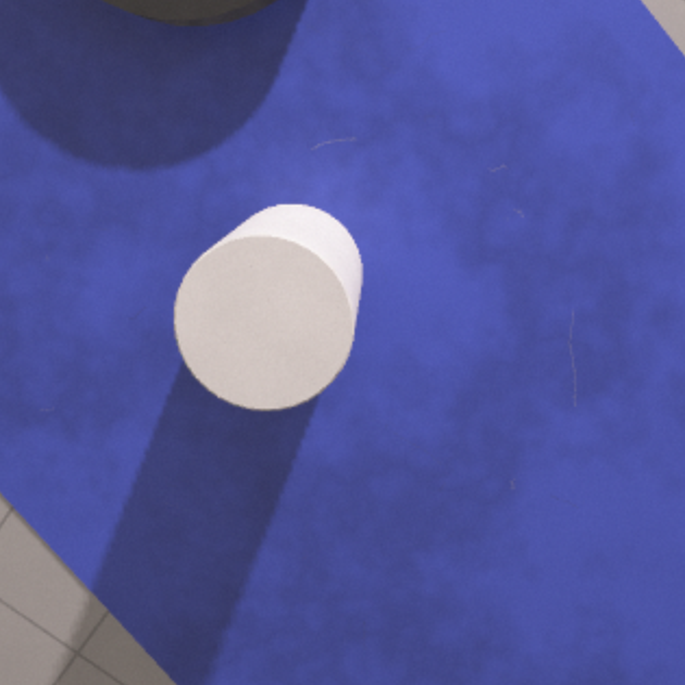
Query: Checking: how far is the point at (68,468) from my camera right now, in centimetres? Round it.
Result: 36 centimetres
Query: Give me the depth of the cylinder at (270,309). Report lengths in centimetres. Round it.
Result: 26 centimetres
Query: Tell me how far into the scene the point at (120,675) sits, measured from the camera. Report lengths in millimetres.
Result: 385 millimetres
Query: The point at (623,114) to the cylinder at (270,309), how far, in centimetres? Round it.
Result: 15 centimetres
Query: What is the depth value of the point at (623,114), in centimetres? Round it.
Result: 32 centimetres
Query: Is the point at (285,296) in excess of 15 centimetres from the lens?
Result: Yes
